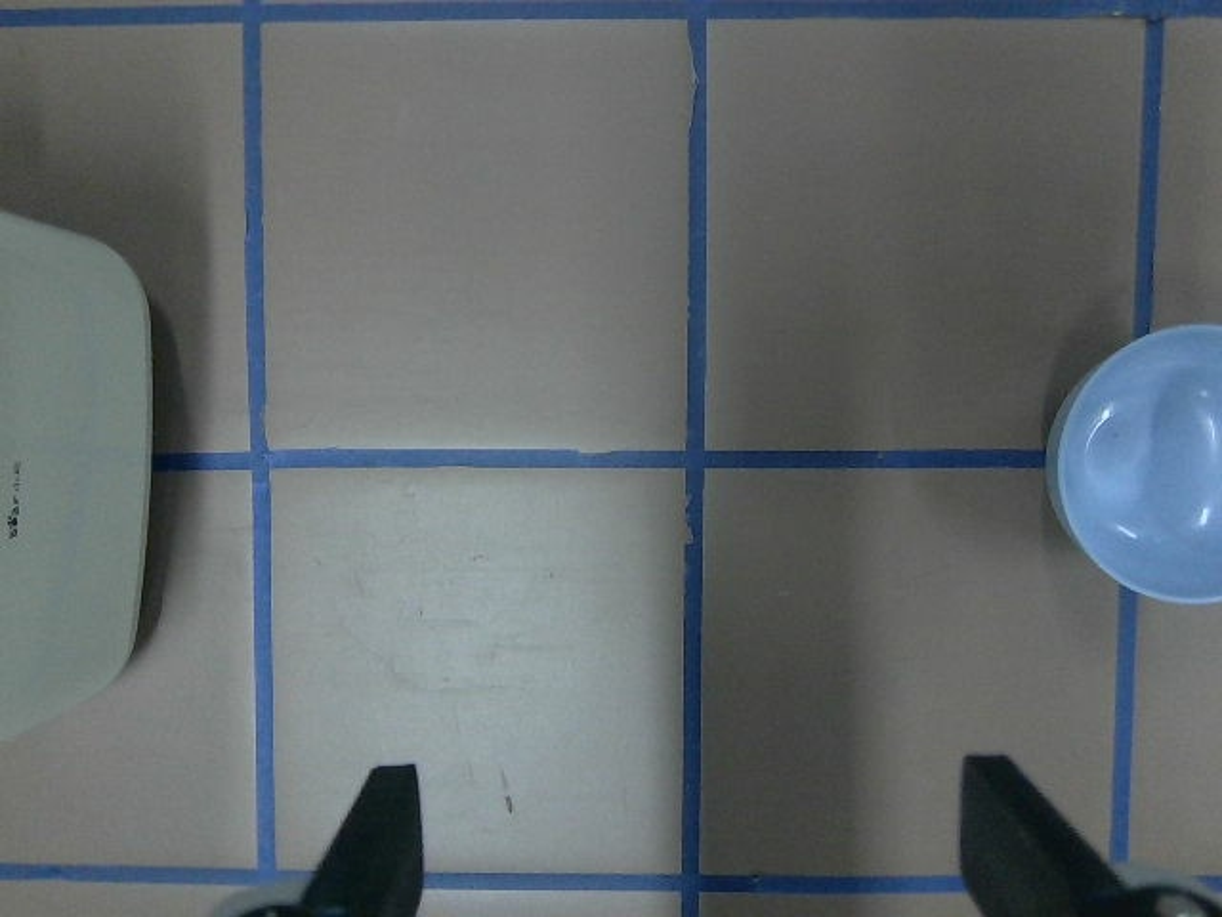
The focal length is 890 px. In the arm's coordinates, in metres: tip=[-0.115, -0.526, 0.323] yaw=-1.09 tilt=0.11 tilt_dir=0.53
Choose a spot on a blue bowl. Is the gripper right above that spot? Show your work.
Blue bowl: at (1135, 440)
Where the gripper would land: (647, 562)
Offset right in the image ~ 0.261 m
Offset up in the image ~ 0.062 m
Image right, in the arm's axes = (cos(yaw), sin(yaw)) = (cos(-1.09), sin(-1.09)) = (0.462, -0.887)
Image up, in the arm's axes = (-sin(yaw), cos(yaw)) = (0.887, 0.462)
Move = offset right * image right + offset up * image up = 0.261 * (0.462, -0.887) + 0.062 * (0.887, 0.462) = (0.176, -0.203) m
Target = tip + move = (-0.115, -0.526) + (0.176, -0.203) = (0.061, -0.729) m
Distance to move = sqrt(0.176**2 + (-0.203)**2) = 0.269 m
Lined up (within 0.02 m)? 0.269 >= 0.02, so no
